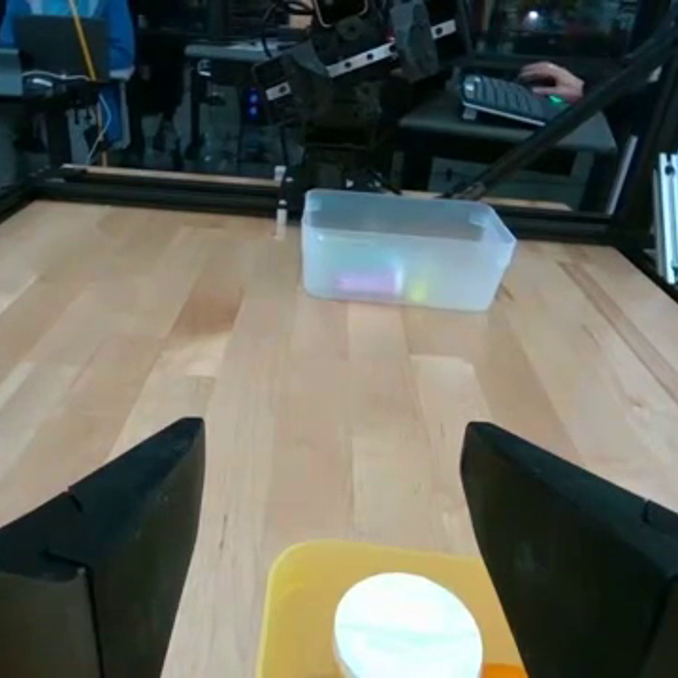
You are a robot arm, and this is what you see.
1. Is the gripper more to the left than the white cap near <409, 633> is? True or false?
true
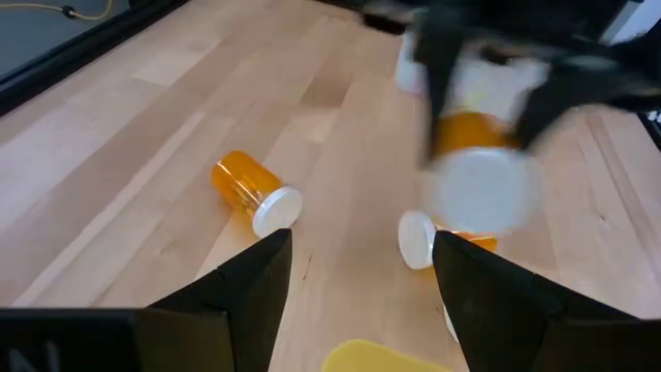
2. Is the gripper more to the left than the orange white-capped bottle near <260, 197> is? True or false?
false
